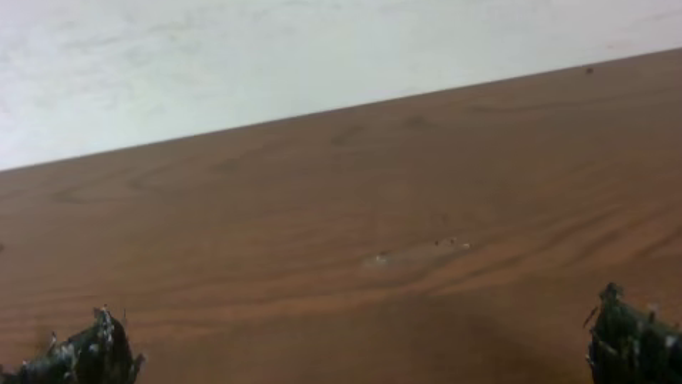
| camera range to point [348, 207] | 16.7 inches. |
| measured distance point [645, 266] to point [455, 79] | 14.1 inches. |
| far object point [311, 213] vs point [677, 290] | Point [311, 213]. |
| more distant of point [455, 79] / point [645, 266] | Point [455, 79]. |
| additional distance point [127, 261] beyond point [423, 301] | 3.8 inches. |
